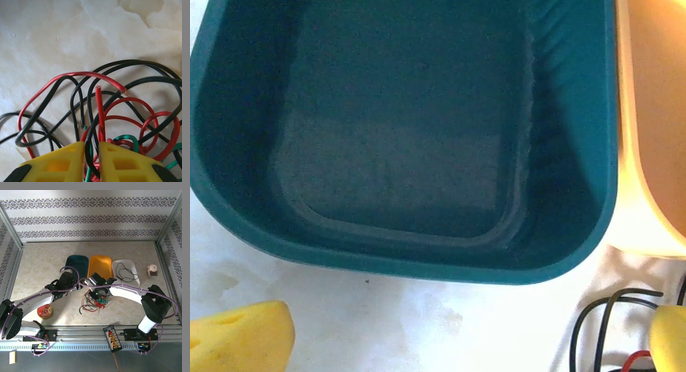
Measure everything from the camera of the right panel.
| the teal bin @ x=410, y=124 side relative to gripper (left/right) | left |
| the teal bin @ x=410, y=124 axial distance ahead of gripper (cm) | 12.8 |
